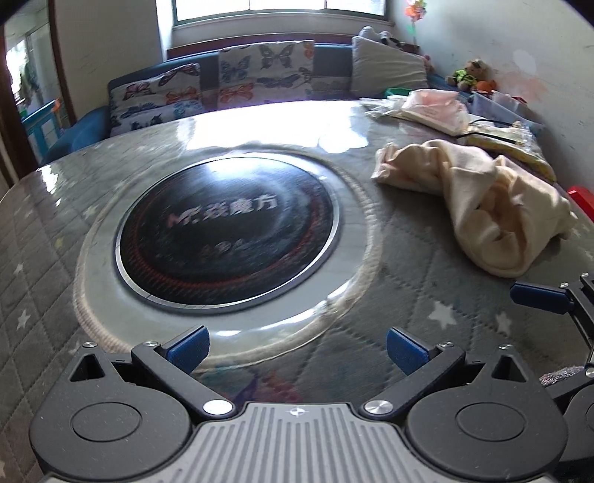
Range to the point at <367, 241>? 237 mm
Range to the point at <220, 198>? 283 mm
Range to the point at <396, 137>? 391 mm
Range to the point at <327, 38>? 1717 mm
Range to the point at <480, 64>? 1205 mm
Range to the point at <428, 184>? 262 mm
